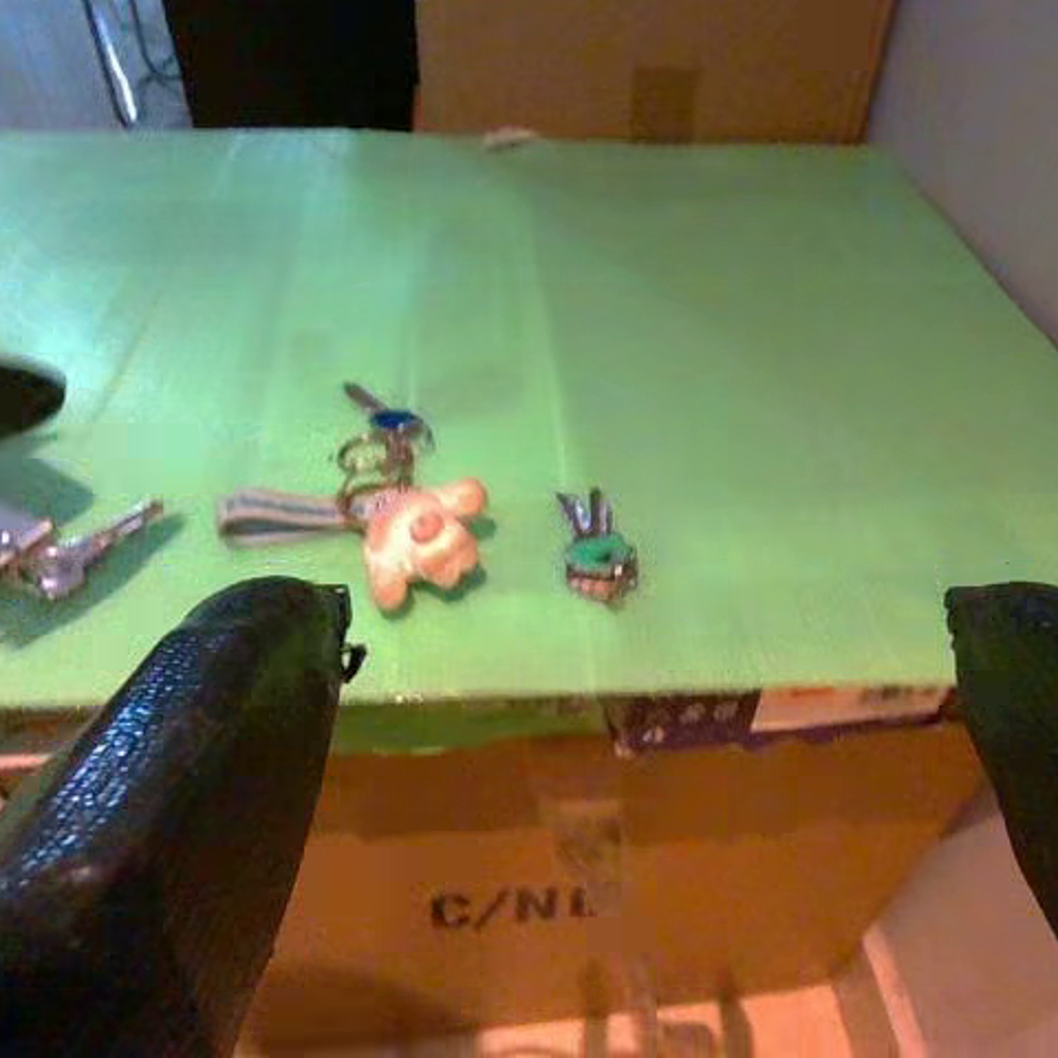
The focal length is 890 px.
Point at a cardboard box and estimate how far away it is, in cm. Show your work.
Position in the image: (662, 71)
Edges: (422, 71), (876, 71)
Size in pixels = 876 - 422 = 454 px
Real size ~ 28.8 cm
Distance = focal length * real size / size in pixels = 890 * 28.8 / 454 = 56.5 cm
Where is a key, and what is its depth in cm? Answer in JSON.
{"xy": [54, 567], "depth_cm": 28.8}
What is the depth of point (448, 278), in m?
0.425
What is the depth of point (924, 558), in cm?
31.6
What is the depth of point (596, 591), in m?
0.292
